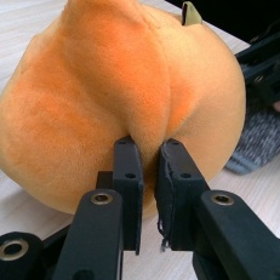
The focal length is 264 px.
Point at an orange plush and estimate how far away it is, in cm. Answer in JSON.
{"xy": [97, 91], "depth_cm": 9.9}
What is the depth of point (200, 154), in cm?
12.5
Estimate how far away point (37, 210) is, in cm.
16.8
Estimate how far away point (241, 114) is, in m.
0.130
